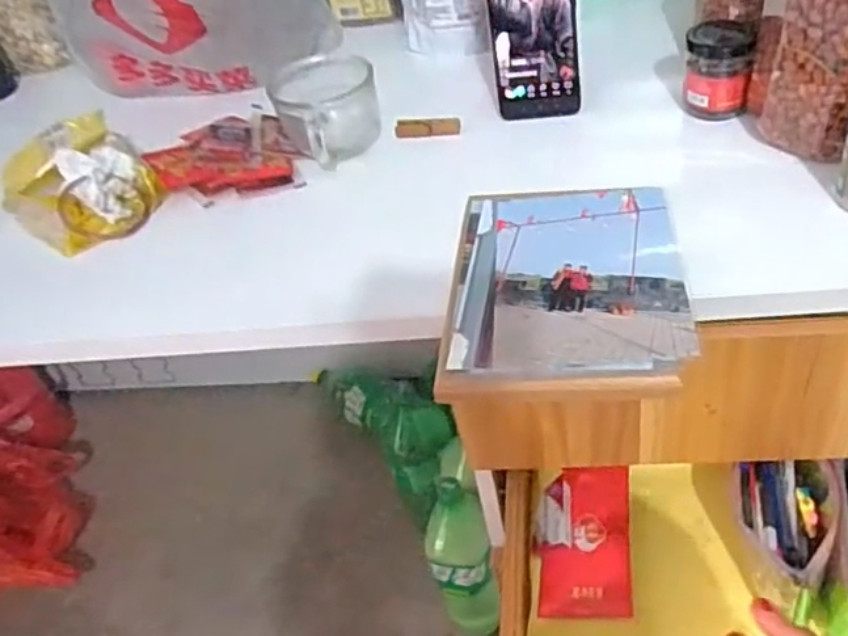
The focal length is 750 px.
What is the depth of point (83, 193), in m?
0.626
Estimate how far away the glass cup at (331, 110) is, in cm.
67.4
